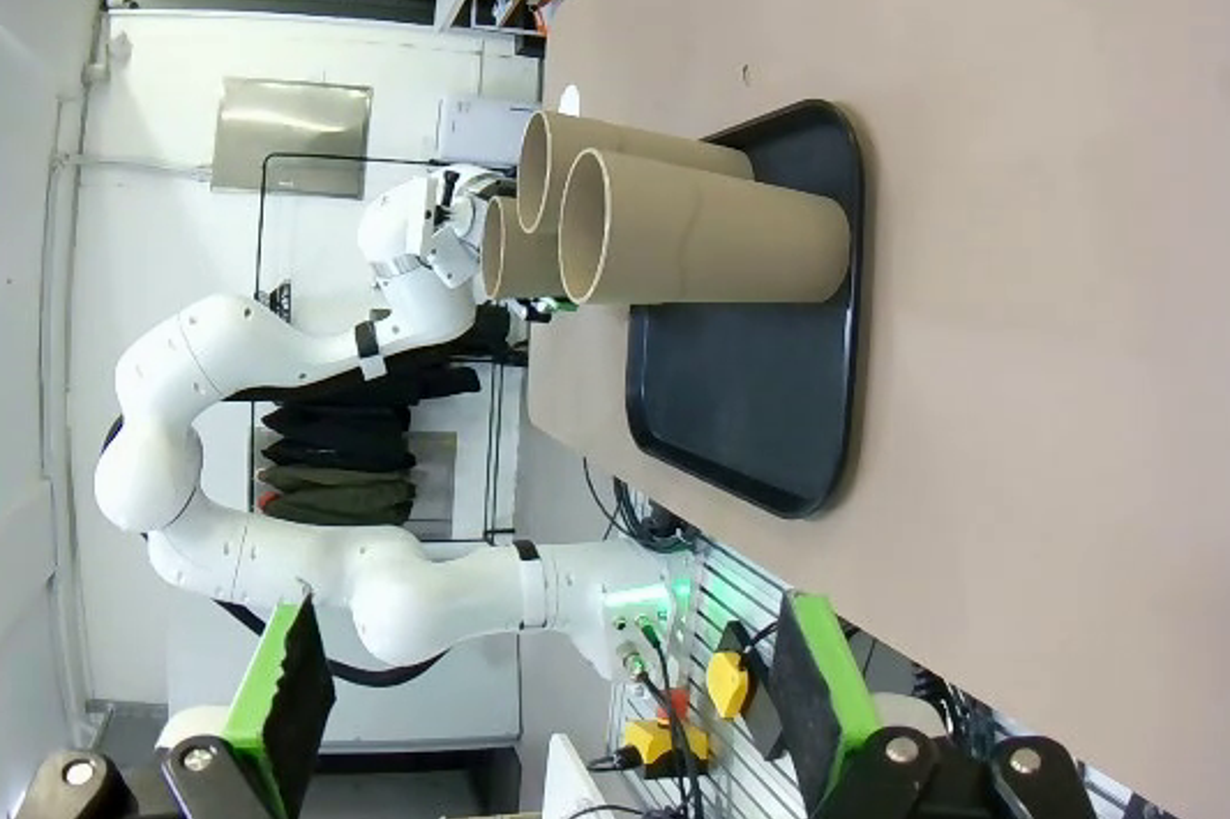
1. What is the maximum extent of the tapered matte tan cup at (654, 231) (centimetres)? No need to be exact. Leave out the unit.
17
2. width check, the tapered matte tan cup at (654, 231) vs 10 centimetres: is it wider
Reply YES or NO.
NO
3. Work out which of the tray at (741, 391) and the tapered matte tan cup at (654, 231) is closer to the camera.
tapered matte tan cup
